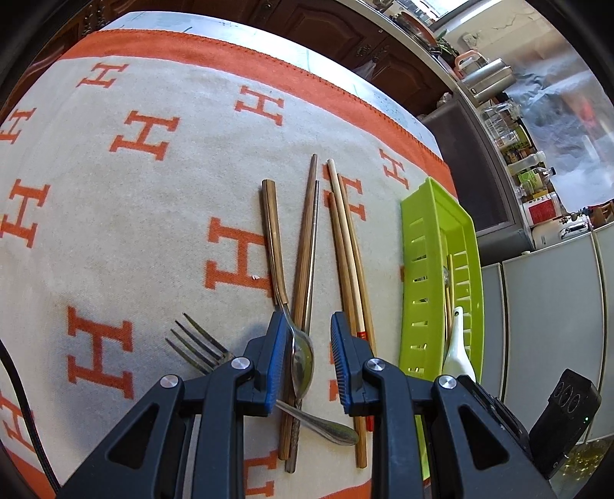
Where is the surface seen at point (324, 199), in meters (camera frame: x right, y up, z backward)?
(0.016, 0.050, -0.190)

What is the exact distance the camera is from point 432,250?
19.1 centimetres

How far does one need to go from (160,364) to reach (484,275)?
756mm

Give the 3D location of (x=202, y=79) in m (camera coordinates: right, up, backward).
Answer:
(-0.097, 0.170, -0.157)

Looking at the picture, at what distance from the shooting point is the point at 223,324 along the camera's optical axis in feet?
0.419

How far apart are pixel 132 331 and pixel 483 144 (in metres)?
0.924

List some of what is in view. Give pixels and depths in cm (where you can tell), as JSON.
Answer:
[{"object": "cream cloth", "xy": [154, 215], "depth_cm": 12.0}, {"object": "wooden handle", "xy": [272, 238], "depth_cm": 15.3}, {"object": "fork", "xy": [224, 357]}]

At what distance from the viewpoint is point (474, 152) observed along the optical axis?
1.923ft

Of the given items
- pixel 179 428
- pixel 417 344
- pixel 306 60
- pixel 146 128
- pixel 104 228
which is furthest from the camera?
pixel 306 60

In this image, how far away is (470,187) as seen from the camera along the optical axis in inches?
23.78

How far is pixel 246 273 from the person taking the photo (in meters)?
0.143

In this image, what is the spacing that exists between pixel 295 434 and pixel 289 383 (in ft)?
0.125

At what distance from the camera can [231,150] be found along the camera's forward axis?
157mm

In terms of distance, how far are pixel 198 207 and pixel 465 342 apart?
30.3 centimetres

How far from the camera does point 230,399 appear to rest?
61 mm

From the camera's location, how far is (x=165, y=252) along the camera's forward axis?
120 mm

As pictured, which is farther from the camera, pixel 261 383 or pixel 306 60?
pixel 306 60

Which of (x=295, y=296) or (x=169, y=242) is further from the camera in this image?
(x=295, y=296)
